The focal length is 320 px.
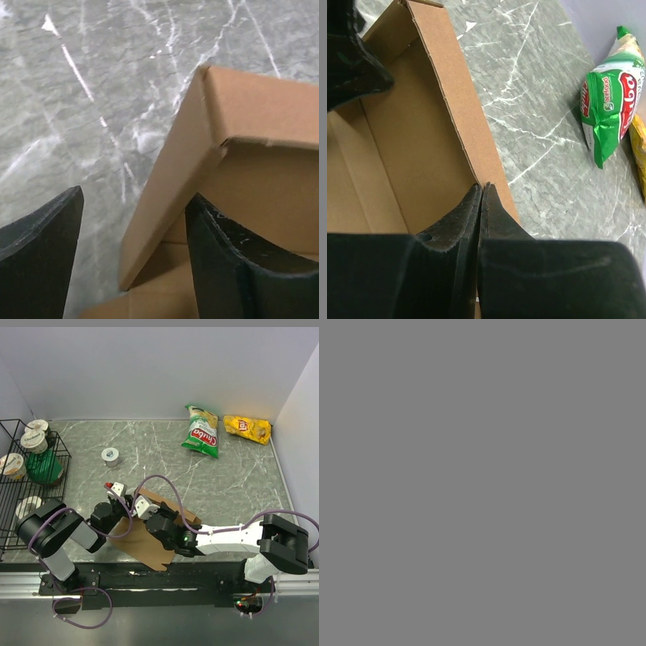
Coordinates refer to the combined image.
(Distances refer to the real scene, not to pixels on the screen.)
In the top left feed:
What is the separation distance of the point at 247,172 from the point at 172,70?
0.167 meters

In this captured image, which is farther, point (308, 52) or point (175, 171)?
point (308, 52)

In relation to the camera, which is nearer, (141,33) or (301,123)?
(301,123)

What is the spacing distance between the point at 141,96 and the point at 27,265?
0.190m

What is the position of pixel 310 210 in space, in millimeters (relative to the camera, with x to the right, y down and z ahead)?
(75, 26, 164)

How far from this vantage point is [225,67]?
29.8 cm

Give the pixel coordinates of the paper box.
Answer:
(295, 165)

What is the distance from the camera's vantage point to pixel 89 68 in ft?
0.833

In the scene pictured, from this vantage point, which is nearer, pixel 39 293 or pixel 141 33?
pixel 39 293

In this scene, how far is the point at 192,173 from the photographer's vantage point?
0.290 ft

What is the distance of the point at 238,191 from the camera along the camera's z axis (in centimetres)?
14.6

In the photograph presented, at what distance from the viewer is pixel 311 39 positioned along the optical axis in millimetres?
360

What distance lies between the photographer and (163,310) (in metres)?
0.180

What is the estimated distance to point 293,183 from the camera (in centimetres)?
14.2

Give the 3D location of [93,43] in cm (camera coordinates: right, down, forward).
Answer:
(-5.6, -9.8, 26.9)

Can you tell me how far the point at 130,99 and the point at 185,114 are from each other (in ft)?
0.501

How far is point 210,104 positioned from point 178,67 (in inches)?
8.10

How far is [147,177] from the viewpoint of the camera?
22.0 cm
